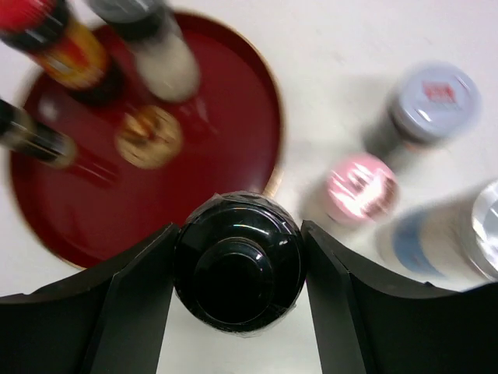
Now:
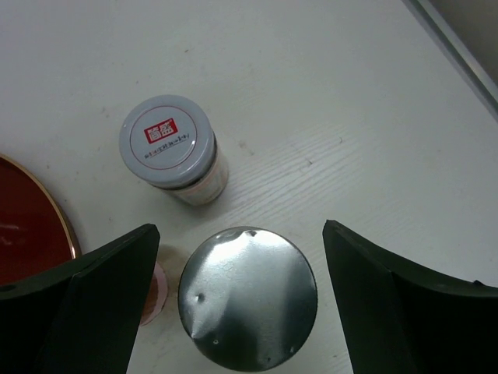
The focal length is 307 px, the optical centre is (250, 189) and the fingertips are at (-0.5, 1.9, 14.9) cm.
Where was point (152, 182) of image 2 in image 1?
[398, 114]
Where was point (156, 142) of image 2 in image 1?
[427, 91]
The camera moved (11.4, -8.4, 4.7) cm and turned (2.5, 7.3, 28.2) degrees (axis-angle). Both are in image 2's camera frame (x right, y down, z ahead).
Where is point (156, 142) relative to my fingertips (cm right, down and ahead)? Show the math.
Match in image 1: (427, 91)
Lens distortion: small
Without the rotation = (427, 91) rotated by (-2.5, -7.3, -28.2) degrees = (319, 52)
Disparity in x = 319 - 156 = 163 px
Pixels from centre = 319 - 250 = 69 px
Depth = (focal length × move right - pixels from centre × move ahead) / disparity = (307 × 11.4 - 69 × 4.7) / 163 = (3499.8 - 324.3) / 163 = 3175.5 / 163 = 19.5 cm
Right of the camera = (x - centre x) × depth / focal length = (156 - 250) × 19.5 / 307 = -6.0 cm
Down from the camera = (y - centre y) × depth / focal length = (142 - 189) × 19.5 / 307 = -3.0 cm
From the fingertips = (right, down, depth) - fingertips = (-6.0, -3.0, 19.5) - (-0.5, 1.9, 14.9) = (-5.5, -4.9, 4.6) cm
Would closing now pinch that exact spot? no
